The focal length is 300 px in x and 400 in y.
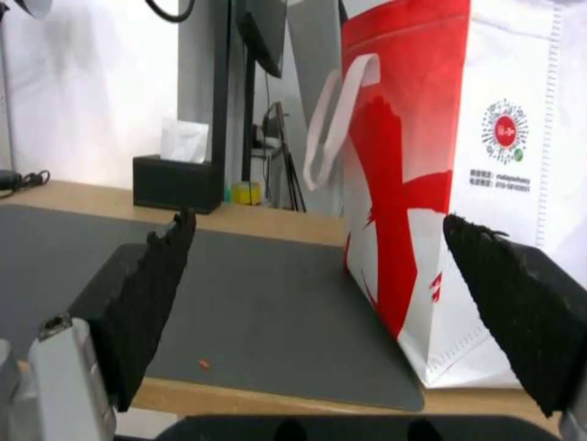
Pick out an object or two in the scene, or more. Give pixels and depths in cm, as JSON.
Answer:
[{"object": "bag", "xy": [488, 153], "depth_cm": 26.4}]

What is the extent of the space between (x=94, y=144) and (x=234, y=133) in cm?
51.1

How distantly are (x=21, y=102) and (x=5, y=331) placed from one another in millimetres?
859

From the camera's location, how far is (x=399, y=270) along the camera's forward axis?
305 mm

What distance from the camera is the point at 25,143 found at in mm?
919

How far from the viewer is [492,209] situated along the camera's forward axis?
266 millimetres

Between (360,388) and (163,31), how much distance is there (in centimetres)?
88.8

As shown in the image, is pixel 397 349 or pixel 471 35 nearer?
pixel 471 35

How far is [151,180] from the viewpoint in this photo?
75.3 cm

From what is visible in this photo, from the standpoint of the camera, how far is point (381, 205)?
0.322m

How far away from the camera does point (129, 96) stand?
2.896ft

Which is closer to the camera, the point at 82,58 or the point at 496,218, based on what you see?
the point at 496,218

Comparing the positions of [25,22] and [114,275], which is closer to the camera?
[114,275]

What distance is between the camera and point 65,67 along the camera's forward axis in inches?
34.65

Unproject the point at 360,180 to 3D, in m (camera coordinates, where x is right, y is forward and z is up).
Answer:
(0.078, 0.354, 0.033)

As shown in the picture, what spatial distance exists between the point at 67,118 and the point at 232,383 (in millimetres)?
959

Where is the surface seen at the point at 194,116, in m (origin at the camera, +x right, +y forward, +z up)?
(-0.339, 1.000, 0.255)

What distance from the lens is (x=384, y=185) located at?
31.5 cm
